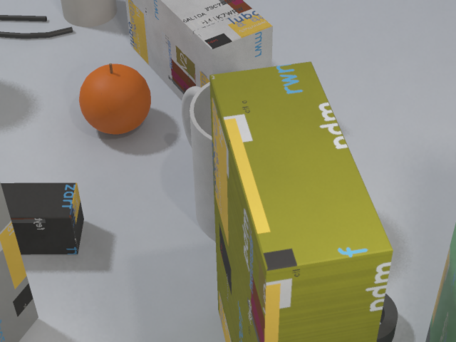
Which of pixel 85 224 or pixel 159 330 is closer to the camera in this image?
pixel 159 330

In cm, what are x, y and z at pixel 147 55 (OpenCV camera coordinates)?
(-8.3, -11.8, 88.2)

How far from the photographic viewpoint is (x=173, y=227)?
28.73 inches

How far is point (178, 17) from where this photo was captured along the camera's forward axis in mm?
775

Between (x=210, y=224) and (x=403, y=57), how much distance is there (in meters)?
0.315

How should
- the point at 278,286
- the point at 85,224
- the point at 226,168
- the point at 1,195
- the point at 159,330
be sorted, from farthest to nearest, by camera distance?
the point at 85,224 > the point at 159,330 > the point at 1,195 > the point at 226,168 > the point at 278,286

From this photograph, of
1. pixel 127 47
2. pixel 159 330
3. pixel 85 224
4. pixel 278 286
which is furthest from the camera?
pixel 127 47

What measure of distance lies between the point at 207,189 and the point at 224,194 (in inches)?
6.29

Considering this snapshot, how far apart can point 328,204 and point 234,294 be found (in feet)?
0.445

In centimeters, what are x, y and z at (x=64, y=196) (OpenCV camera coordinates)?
(-13.1, 2.0, 69.3)

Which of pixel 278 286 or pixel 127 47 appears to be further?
pixel 127 47

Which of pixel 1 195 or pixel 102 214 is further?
pixel 102 214

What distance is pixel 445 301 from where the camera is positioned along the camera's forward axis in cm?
54.1

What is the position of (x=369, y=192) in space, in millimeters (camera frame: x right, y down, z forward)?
(124, 18, 756)

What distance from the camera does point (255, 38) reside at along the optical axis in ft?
2.493

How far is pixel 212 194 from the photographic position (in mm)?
679

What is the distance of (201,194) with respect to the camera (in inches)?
27.29

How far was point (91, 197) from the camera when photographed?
75.6 centimetres

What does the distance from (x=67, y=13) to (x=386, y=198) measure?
1.359ft

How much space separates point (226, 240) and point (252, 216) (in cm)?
12.3

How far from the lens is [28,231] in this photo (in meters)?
0.689

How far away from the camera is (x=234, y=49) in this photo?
2.475 ft

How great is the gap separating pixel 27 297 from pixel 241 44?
0.285 metres
